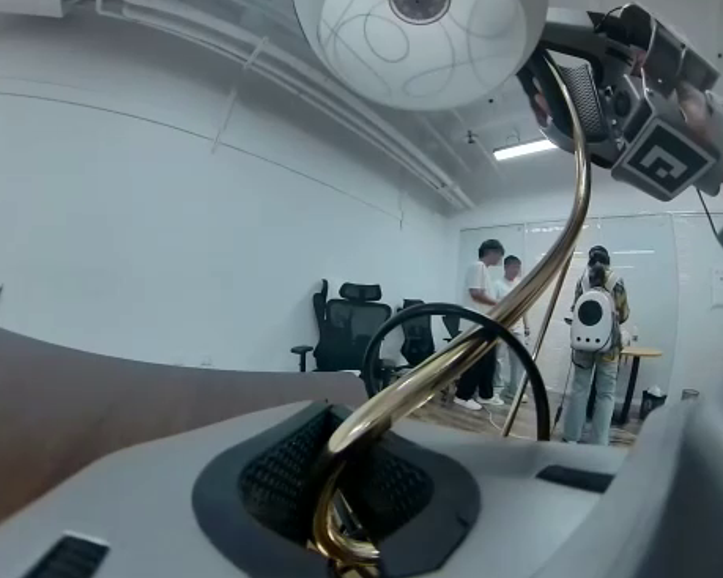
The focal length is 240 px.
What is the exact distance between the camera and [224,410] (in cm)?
36.9

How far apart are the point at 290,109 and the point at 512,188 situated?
3.23 meters

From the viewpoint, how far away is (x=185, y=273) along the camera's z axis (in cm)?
136.7

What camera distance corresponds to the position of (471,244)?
142.17 inches

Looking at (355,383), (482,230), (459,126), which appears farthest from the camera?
(482,230)

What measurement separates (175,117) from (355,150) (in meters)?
1.80

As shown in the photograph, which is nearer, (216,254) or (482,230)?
(216,254)

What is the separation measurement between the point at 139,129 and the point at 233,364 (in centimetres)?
187.6

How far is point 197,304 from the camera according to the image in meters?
1.44

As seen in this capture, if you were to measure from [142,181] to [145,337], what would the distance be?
41.66 inches

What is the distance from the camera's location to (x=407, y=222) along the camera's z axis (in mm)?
3108

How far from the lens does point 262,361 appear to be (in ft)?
5.95

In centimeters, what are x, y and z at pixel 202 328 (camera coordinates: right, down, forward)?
(-113.3, 29.7, 147.5)

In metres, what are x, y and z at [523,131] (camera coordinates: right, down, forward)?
(2.233, -2.060, 2.540)

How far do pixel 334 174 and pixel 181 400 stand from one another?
2.33 m

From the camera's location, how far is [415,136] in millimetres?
2890

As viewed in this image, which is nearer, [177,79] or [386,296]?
[177,79]

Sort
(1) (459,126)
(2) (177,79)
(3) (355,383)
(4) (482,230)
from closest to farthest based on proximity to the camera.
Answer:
(3) (355,383) → (2) (177,79) → (1) (459,126) → (4) (482,230)

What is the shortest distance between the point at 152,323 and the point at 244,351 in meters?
0.72

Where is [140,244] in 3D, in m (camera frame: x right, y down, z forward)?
(-1.416, -0.276, 1.143)

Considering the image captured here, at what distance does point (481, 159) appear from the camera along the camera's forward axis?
3.38m

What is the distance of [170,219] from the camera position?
49.74 inches

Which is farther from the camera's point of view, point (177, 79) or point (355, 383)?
point (177, 79)
